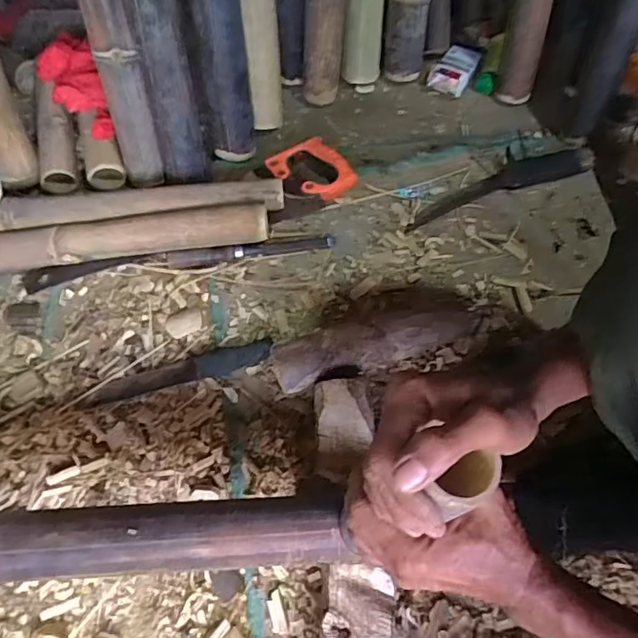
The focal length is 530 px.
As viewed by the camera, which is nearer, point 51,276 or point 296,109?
point 51,276

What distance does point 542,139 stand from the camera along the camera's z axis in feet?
2.712

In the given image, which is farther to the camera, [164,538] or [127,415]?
[127,415]

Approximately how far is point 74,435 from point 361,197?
1.699 feet

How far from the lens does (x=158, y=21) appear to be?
2.259 ft

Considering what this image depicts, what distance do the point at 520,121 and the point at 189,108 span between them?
1.726 ft

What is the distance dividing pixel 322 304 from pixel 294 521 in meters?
0.319

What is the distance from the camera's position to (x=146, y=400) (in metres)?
0.696

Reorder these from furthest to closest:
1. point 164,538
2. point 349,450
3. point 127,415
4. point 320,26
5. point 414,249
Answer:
1. point 320,26
2. point 414,249
3. point 127,415
4. point 349,450
5. point 164,538

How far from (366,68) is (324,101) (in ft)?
0.364

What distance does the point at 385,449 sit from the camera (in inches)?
12.30

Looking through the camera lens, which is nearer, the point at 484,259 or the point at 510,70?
the point at 484,259

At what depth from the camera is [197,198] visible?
75.6 cm

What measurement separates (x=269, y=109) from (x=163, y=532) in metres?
0.655

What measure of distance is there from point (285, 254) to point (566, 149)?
0.456m

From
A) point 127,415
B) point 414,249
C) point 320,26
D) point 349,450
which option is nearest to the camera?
point 349,450

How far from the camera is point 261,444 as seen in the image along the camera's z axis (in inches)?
26.08

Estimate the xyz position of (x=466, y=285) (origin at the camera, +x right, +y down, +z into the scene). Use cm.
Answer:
(20.7, -4.6, 73.7)

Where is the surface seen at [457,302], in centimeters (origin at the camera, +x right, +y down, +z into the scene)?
(19.2, -2.3, 72.8)

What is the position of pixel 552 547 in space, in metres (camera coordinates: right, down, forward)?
(0.223, 0.218, 0.499)

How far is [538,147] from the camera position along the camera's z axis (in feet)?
2.668

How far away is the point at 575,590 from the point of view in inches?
13.75

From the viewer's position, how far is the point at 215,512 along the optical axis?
52.2cm
